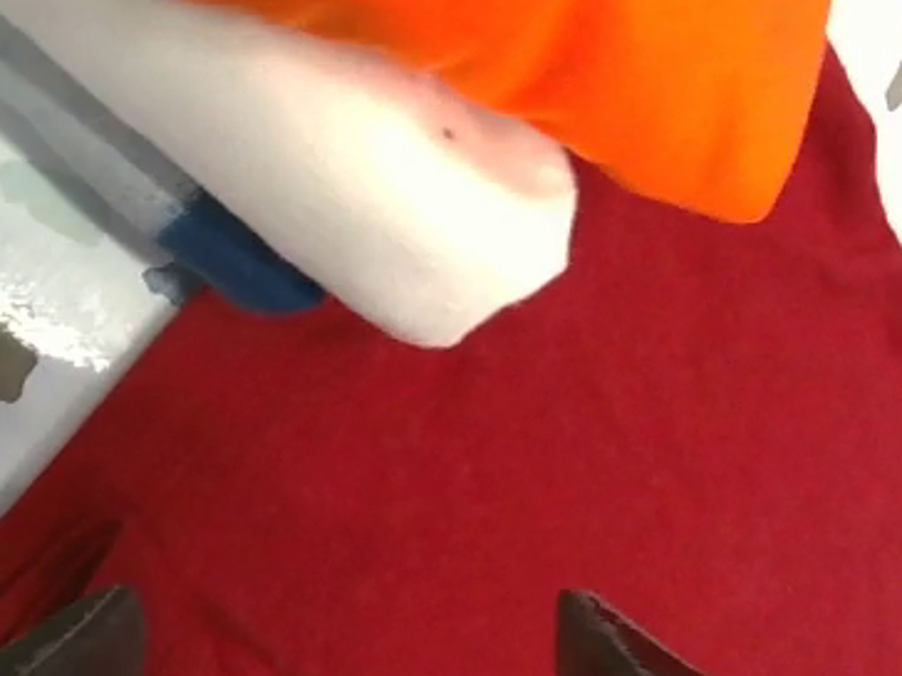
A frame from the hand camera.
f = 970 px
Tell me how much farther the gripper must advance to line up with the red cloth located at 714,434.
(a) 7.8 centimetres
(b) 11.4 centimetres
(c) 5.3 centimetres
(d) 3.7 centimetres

b

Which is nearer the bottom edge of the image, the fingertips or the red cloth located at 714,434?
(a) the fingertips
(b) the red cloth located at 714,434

a

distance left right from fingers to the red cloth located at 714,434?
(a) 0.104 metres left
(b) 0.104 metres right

b

